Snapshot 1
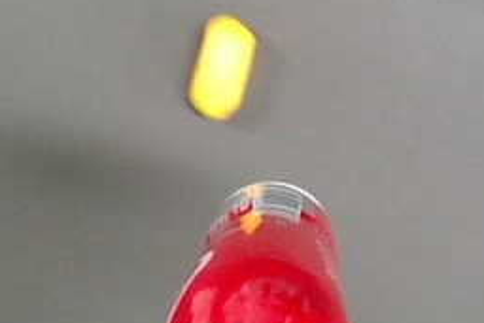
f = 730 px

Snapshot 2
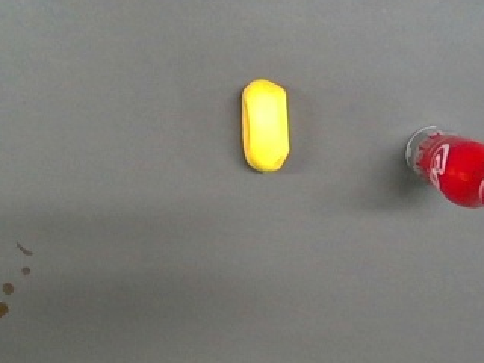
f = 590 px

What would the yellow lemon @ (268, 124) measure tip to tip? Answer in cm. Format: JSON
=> {"value_cm": 8.1}
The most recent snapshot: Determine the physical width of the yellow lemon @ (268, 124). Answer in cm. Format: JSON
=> {"value_cm": 4.2}
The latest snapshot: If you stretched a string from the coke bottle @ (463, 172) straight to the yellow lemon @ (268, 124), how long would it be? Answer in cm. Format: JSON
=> {"value_cm": 16.8}
